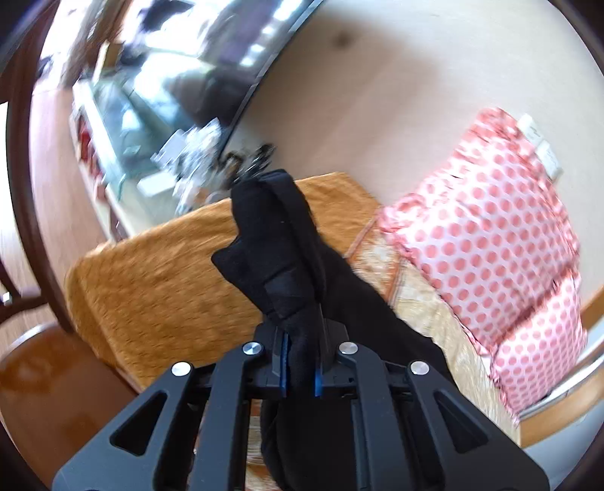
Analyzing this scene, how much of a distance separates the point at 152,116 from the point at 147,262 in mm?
864

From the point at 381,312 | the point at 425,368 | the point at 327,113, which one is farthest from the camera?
the point at 327,113

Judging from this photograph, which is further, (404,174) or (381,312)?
(404,174)

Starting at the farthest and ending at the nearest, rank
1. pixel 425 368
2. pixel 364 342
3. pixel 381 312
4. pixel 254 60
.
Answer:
pixel 254 60, pixel 381 312, pixel 364 342, pixel 425 368

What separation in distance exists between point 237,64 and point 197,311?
1.968ft

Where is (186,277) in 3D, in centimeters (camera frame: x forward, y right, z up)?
(16.9, -9.2, -2.5)

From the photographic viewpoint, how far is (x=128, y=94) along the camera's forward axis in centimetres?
72.6

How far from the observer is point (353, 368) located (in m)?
0.07

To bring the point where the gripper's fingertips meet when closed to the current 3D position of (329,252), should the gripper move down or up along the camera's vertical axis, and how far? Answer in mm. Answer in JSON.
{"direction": "up", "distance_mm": 29}

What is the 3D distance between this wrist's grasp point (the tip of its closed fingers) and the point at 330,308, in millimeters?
73

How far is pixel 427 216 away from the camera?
17.29 inches

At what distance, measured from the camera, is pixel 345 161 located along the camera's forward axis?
23.22 inches

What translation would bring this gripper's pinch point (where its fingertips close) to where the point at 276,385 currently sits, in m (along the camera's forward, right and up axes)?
(-0.065, -0.008, -0.010)

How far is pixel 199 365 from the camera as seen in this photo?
0.438 feet

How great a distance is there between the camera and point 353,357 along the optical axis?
2.91 inches

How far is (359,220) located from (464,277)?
0.27 meters

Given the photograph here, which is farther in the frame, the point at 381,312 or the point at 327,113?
the point at 327,113

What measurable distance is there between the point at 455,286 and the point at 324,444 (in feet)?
1.43

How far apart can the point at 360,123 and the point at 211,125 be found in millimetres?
396

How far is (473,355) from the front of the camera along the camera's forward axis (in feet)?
1.26

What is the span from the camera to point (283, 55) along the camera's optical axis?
0.53 metres

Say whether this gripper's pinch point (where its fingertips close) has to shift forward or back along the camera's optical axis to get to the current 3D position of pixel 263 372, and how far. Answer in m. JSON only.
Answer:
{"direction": "back", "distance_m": 0.059}

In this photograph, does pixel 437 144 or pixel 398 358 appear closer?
pixel 398 358

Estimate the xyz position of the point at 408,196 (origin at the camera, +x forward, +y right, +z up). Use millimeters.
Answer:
(473, 240, 111)

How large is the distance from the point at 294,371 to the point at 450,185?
52.2 cm

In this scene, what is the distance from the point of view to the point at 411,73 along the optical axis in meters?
0.41

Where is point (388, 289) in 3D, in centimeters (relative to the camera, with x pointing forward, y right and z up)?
(33.4, 13.3, -6.6)
